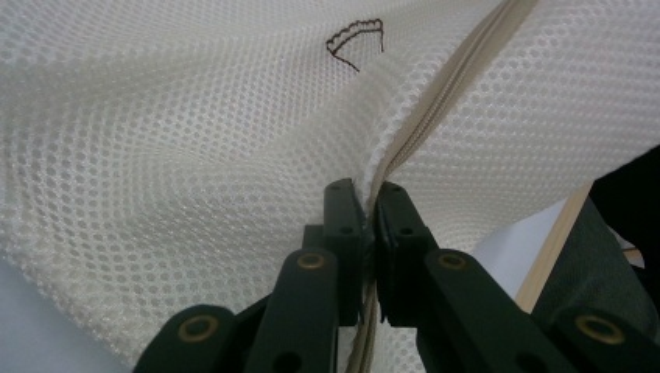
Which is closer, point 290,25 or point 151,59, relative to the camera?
point 151,59

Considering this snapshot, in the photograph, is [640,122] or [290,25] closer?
[640,122]

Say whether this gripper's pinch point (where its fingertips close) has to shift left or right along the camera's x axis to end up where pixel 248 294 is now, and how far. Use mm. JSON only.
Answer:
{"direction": "left", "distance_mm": 36}

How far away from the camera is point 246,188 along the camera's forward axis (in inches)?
4.24

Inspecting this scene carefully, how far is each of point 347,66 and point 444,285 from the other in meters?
0.16

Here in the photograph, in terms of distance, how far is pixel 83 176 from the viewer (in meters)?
0.10

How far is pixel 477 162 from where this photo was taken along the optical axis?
114mm

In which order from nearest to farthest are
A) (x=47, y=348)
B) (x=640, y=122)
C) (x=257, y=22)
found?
(x=47, y=348) < (x=640, y=122) < (x=257, y=22)

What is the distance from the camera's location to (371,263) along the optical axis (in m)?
0.09

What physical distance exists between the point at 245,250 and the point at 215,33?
4.56 inches

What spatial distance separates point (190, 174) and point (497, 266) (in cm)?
17.7

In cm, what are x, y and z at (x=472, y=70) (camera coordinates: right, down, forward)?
(4.4, -3.6, 10.3)

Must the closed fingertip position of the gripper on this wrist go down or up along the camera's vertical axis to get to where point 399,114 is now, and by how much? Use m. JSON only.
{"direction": "up", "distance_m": 0.029}

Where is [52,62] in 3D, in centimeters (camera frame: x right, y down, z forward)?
(-8.5, -3.8, 10.2)

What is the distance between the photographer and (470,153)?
110 mm

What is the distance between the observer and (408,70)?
0.346 ft

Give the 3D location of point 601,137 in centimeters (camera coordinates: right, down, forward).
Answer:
(10.1, -1.8, 12.4)

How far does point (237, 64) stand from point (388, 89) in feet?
0.30

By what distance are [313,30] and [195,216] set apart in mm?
140

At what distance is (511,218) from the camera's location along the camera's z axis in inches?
6.31

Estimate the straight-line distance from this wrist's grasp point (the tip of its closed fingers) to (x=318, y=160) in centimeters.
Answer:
2.6

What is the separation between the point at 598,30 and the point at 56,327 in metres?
0.17

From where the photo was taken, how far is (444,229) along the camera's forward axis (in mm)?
141

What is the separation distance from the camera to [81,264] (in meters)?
0.10

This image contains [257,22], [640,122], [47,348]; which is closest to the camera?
[47,348]

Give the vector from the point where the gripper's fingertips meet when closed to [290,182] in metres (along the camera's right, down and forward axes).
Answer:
(-0.024, -0.009, 0.008)

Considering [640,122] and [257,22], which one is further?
[257,22]
